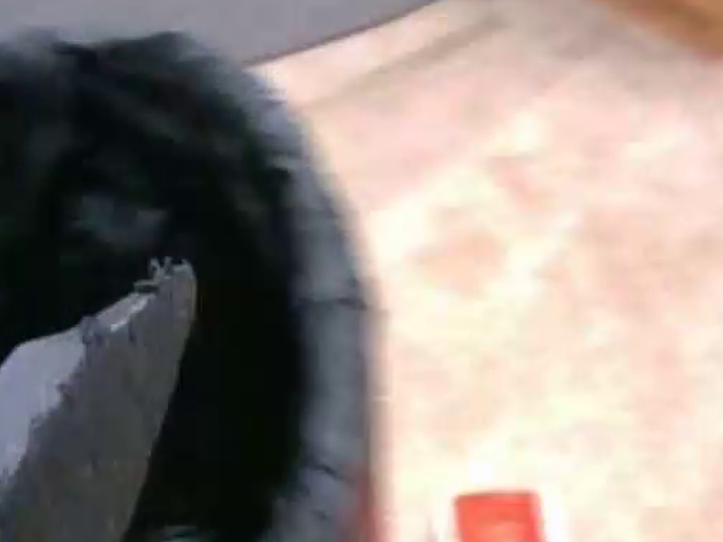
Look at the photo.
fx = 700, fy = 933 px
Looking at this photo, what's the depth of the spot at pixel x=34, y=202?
12.0 in
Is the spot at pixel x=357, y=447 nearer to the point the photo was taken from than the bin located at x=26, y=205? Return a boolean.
true
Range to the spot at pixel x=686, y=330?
27.8 in
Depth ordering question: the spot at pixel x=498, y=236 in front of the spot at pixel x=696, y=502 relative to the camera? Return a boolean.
false
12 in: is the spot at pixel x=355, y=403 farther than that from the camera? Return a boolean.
false
